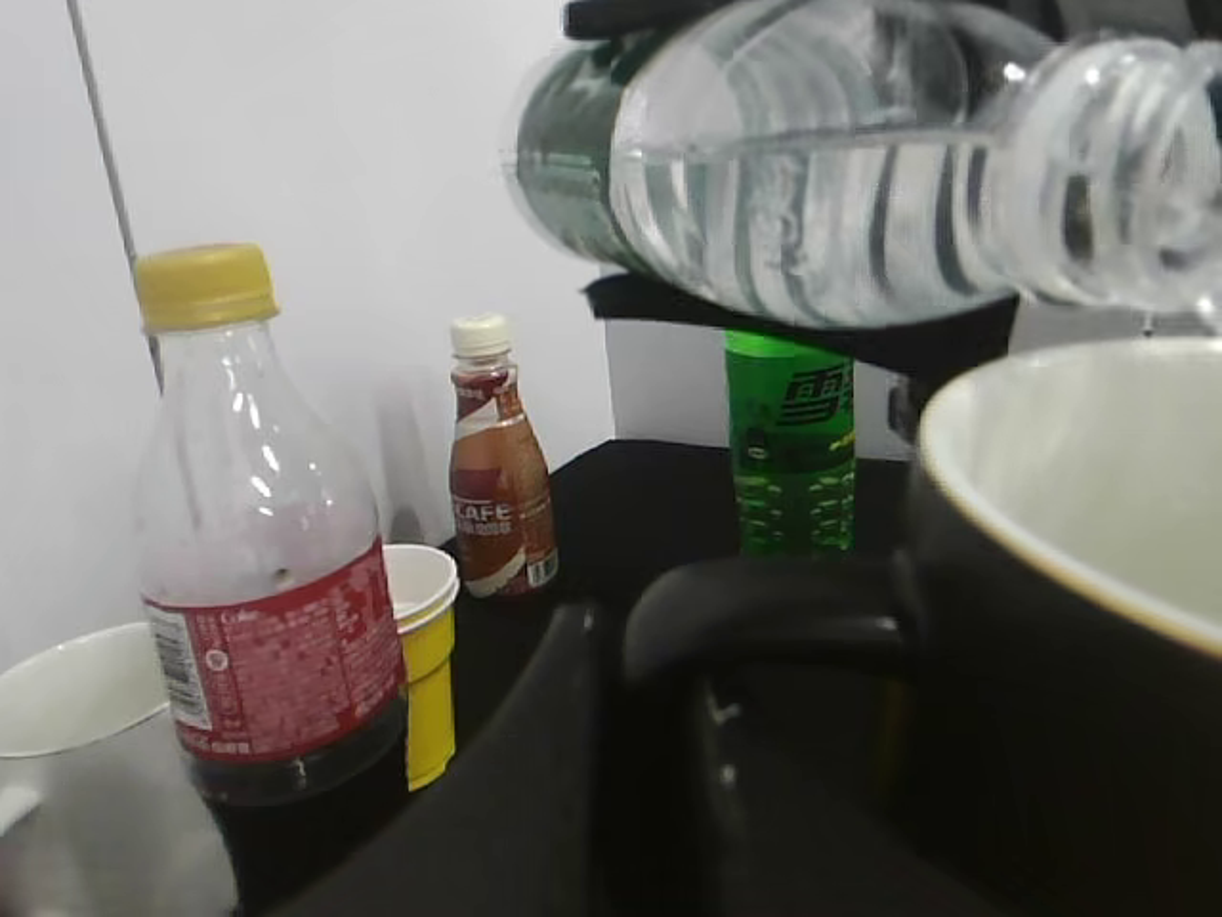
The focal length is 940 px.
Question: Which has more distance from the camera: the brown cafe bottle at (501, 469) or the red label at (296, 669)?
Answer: That would be the brown cafe bottle.

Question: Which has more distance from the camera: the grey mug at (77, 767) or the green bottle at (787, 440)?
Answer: That would be the green bottle.

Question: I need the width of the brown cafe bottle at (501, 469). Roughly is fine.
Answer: Just about 2 inches.

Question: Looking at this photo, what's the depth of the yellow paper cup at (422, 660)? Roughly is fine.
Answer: The depth is 15 inches.

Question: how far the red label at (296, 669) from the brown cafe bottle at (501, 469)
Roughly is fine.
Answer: Around 11 inches, point to point.

